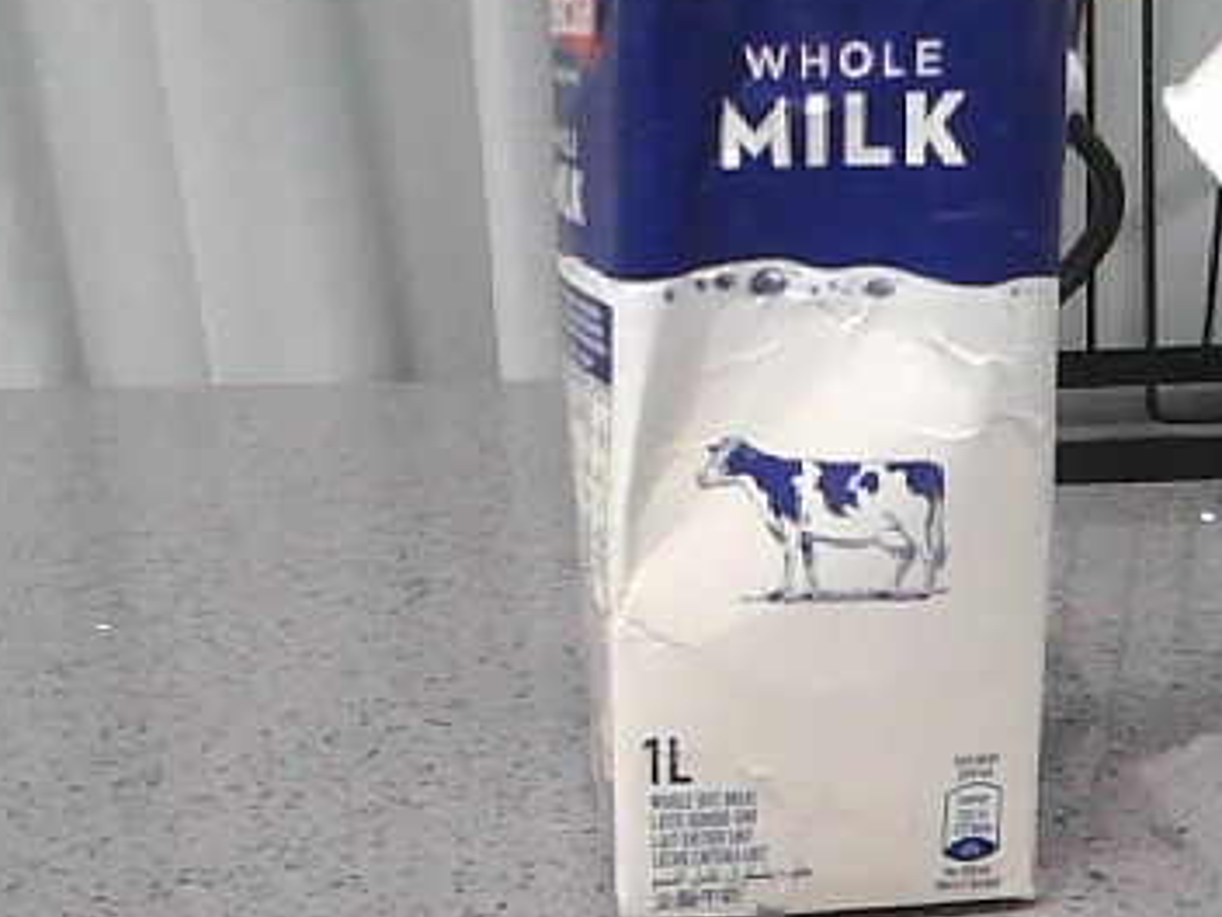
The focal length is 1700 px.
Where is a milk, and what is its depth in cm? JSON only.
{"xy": [810, 137], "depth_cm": 24.7}
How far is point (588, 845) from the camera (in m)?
0.33
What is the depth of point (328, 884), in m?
0.32
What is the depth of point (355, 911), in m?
0.31
